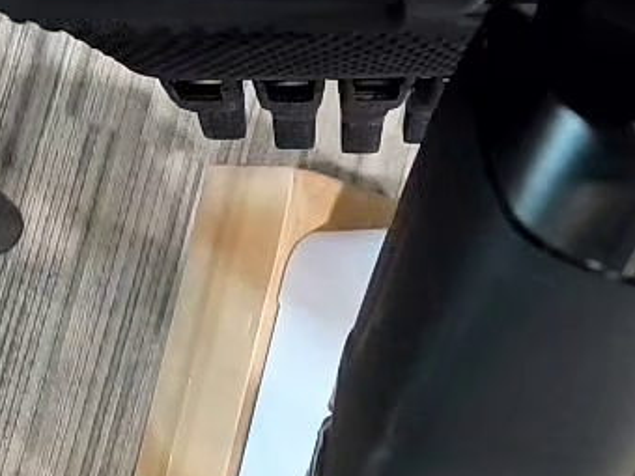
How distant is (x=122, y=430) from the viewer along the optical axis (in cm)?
63.0

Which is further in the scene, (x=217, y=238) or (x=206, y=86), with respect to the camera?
(x=217, y=238)

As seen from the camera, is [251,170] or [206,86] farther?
[251,170]

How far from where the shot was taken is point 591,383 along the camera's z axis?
6.2cm

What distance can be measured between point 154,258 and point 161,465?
20.7 centimetres

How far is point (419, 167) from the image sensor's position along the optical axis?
67 millimetres

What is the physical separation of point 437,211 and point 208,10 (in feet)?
0.114

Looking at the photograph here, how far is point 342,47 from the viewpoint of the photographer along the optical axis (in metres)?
0.084

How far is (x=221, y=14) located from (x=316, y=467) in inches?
2.84

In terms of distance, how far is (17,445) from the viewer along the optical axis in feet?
1.893

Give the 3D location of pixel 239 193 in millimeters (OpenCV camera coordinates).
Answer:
(-78, -46, 571)

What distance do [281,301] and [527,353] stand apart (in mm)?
448

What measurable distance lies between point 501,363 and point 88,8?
62 millimetres

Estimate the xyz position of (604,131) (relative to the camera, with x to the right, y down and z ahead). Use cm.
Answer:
(2.6, -1.0, 5.0)

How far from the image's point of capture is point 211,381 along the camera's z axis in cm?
54.8

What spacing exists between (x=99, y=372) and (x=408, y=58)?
596 mm

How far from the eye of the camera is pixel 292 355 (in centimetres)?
47.5

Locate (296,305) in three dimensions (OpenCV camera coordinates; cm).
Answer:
(-1.8, 5.6, 48.5)

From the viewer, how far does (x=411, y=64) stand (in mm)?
92

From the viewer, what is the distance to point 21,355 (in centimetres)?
56.6

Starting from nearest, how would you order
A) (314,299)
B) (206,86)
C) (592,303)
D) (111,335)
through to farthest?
(592,303)
(206,86)
(314,299)
(111,335)

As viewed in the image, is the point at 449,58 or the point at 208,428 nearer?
the point at 449,58

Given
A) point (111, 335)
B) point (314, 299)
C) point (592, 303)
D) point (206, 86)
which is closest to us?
point (592, 303)
